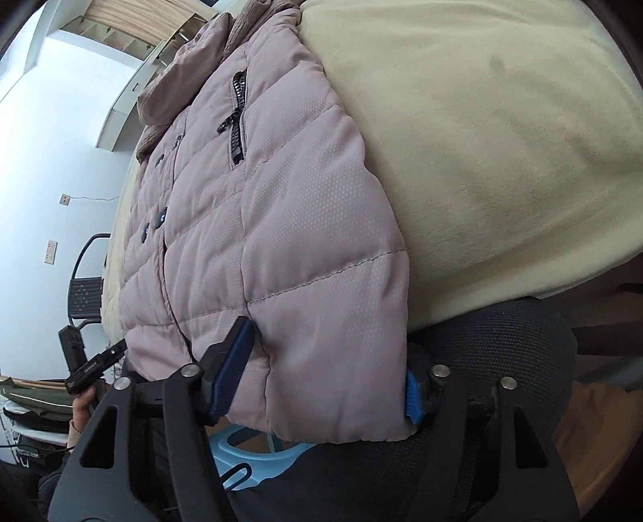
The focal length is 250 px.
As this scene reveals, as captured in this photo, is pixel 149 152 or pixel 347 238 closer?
pixel 347 238

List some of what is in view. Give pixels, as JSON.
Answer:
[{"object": "black mesh chair", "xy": [86, 298]}]

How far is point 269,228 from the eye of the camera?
0.12 metres

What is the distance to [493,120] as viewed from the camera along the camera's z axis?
0.279 feet

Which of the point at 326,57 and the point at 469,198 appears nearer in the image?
the point at 469,198

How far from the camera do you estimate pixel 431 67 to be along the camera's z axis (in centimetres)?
10.3

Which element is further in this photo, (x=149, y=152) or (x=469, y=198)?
(x=149, y=152)

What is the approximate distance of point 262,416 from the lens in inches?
4.69

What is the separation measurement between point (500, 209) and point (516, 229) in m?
0.01

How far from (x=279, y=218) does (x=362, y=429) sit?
10.5cm

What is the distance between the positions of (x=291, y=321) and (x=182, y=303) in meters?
0.12

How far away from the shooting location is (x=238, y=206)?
0.488ft

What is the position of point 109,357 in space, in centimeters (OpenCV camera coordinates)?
(-39.2, 20.0, 33.2)

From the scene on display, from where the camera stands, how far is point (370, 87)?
0.13 m

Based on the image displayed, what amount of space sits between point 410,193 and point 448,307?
5.5 centimetres

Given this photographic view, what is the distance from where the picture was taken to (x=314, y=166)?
0.11 m

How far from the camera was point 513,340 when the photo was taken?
0.07 metres

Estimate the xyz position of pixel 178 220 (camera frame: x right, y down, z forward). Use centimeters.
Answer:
(-12.2, -3.3, 20.4)
